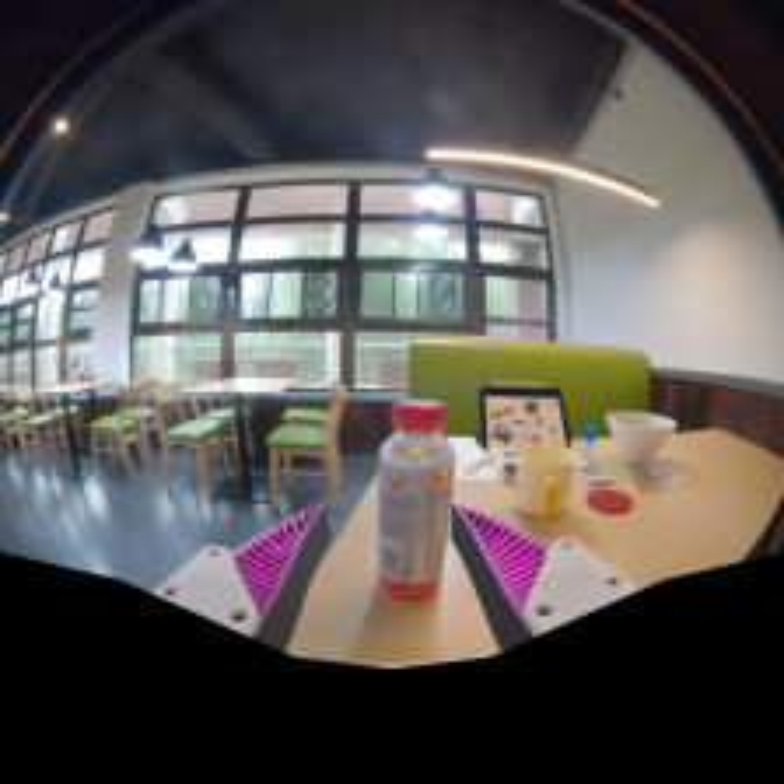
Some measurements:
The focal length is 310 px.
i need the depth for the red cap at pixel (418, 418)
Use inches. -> It's roughly 9.0 in from the lens.
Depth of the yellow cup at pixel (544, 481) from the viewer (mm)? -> The depth is 368 mm.
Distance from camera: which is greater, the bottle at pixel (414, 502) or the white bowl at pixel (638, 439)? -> The white bowl is further.
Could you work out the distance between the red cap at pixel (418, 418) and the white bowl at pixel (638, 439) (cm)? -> roughly 56.5 cm
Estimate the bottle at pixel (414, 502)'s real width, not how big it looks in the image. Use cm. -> I'd estimate 5.5 cm.
